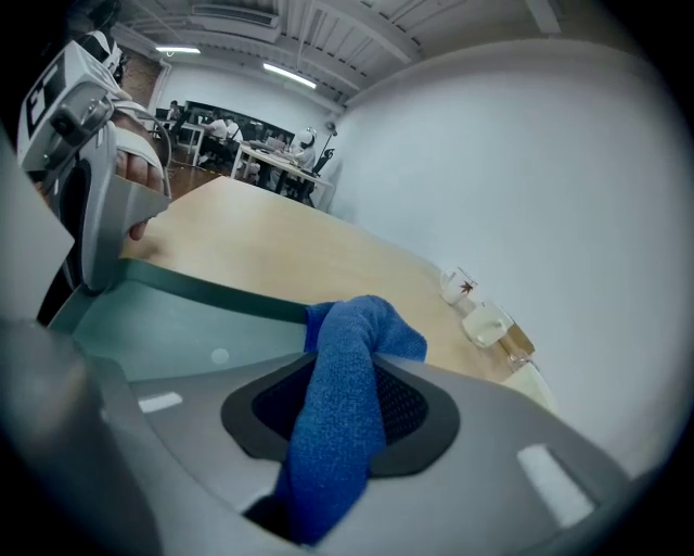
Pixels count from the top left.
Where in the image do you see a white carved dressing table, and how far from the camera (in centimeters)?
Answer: I don't see any white carved dressing table in this image.
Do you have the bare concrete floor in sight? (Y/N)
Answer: N.
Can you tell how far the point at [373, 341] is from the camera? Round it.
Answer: Relative to the camera, the point at [373, 341] sits at a depth of 11 centimeters.
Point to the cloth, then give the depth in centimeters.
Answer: [341, 391], 6 centimeters
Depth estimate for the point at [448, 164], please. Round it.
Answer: Seen from the camera, the point at [448, 164] lies at a depth of 86 centimeters.
